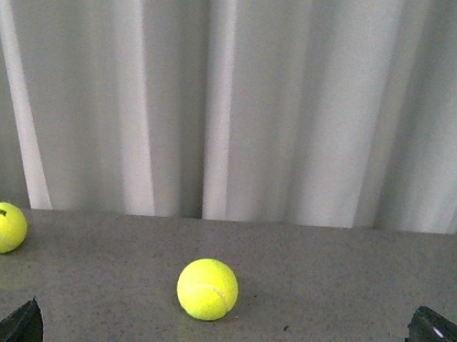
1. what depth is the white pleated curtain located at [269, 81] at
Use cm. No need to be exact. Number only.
59
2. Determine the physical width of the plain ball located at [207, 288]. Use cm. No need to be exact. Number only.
7
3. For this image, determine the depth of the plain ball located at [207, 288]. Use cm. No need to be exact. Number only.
47
